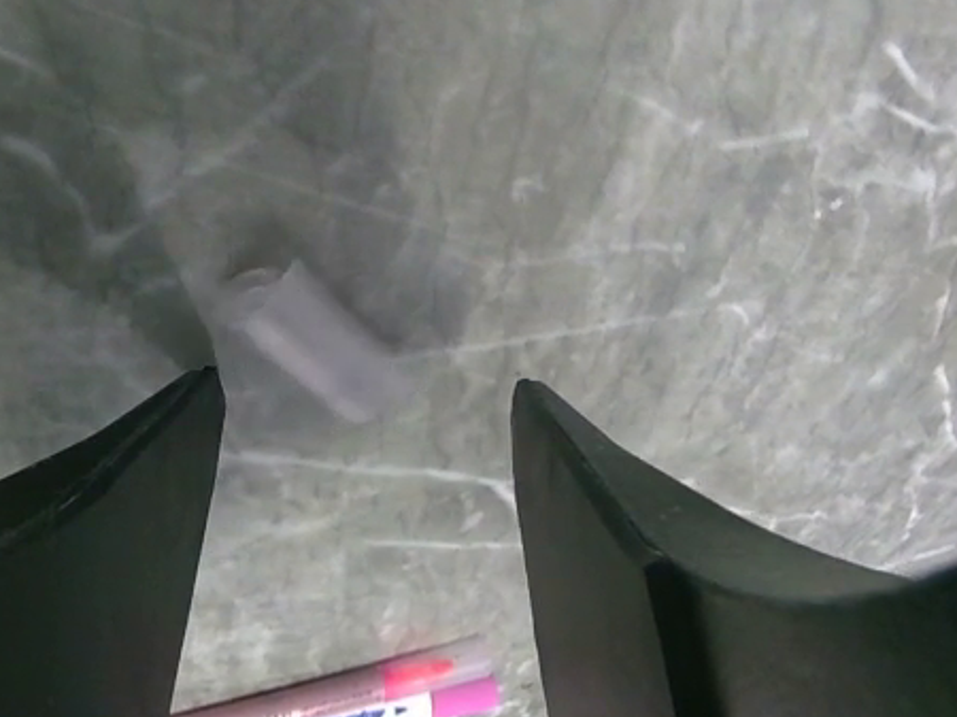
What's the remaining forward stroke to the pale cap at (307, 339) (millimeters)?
That'd be 10 mm.

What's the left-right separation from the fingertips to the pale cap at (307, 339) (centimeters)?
Best guess: 1.1 cm left.

